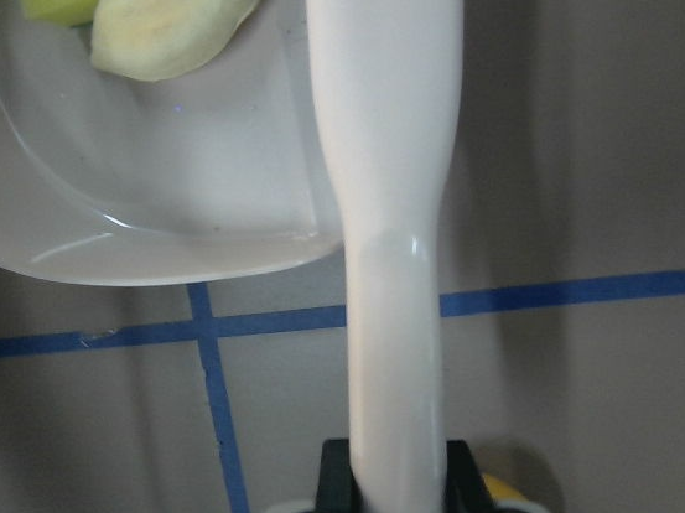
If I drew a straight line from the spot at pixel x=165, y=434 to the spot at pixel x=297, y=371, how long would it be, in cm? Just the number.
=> 7.8
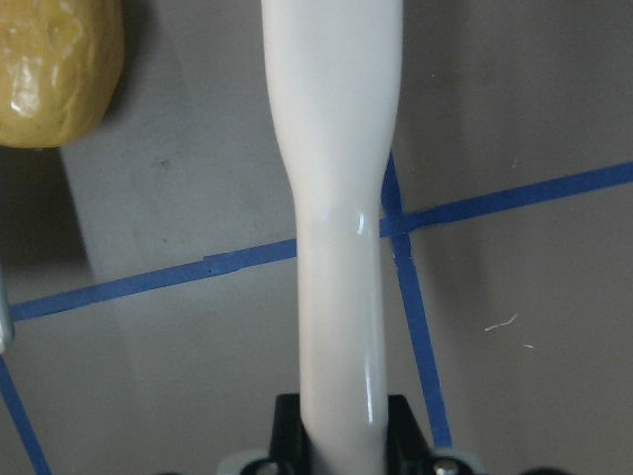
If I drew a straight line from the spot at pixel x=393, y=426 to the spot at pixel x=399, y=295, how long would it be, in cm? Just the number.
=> 13.6
